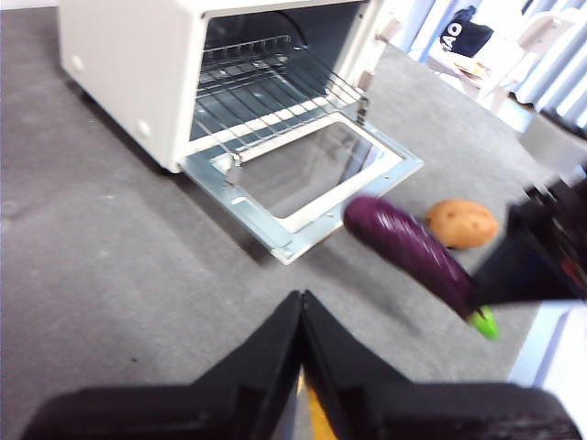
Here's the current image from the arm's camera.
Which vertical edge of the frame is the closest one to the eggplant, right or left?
right
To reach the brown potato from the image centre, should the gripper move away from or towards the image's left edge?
away from
